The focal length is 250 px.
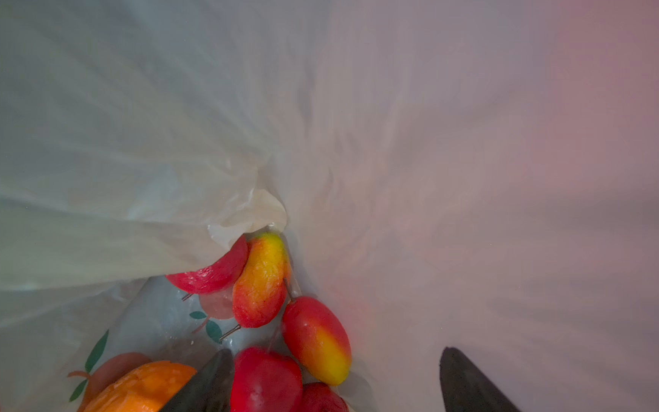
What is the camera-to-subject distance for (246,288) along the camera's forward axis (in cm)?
20.5

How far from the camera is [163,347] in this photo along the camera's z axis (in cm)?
19.6

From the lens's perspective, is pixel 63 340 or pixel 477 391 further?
pixel 63 340

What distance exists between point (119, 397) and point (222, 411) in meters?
0.130

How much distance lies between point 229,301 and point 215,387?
0.150 meters

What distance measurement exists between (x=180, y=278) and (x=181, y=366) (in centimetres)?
5.7

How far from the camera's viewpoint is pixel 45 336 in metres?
0.167

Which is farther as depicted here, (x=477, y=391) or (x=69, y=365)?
(x=69, y=365)

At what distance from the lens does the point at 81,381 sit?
0.170 metres

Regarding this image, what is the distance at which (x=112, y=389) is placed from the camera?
16.5cm

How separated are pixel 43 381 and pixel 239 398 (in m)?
0.122

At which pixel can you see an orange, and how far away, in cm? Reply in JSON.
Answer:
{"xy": [134, 398], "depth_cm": 15.7}

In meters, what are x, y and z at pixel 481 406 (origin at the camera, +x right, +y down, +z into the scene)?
(0.042, 0.052, 0.067)

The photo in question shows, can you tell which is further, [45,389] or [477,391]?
[45,389]

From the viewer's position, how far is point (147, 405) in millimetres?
156

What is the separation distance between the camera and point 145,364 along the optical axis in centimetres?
18.8

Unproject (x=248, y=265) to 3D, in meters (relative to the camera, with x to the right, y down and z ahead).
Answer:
(-0.067, 0.047, 0.212)

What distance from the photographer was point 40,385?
0.161 m
